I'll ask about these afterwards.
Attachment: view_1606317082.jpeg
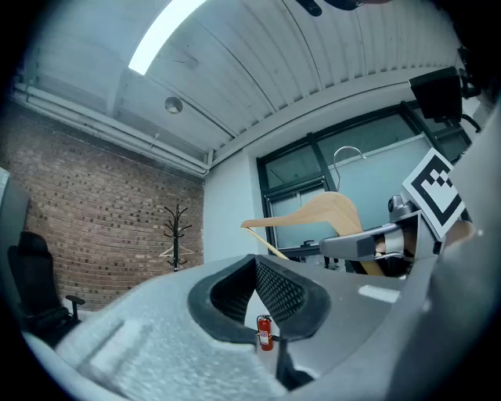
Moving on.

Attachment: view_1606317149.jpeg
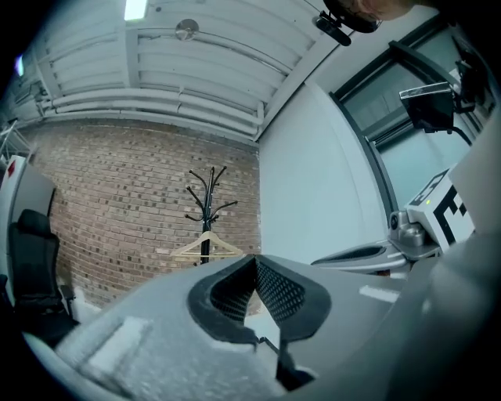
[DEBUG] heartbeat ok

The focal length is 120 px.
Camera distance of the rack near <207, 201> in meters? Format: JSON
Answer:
{"estimate_m": 0.74}
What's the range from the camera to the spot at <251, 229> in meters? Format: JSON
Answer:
{"estimate_m": 1.26}
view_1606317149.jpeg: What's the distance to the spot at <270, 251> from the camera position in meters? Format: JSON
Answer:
{"estimate_m": 1.08}
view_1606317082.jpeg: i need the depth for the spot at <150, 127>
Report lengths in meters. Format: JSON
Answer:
{"estimate_m": 1.26}
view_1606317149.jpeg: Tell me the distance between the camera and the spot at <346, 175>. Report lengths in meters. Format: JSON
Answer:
{"estimate_m": 0.56}
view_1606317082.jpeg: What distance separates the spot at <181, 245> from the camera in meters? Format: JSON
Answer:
{"estimate_m": 1.55}
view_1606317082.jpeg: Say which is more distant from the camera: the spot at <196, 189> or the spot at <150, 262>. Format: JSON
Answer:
{"estimate": "spot at <196, 189>"}
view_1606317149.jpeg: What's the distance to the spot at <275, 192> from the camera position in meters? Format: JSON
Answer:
{"estimate_m": 1.16}
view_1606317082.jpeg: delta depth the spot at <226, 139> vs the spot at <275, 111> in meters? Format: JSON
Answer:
{"estimate_m": 0.42}
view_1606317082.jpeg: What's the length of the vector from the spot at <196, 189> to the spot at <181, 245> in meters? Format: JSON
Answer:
{"estimate_m": 1.03}
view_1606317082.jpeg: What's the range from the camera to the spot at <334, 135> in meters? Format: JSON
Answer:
{"estimate_m": 1.35}
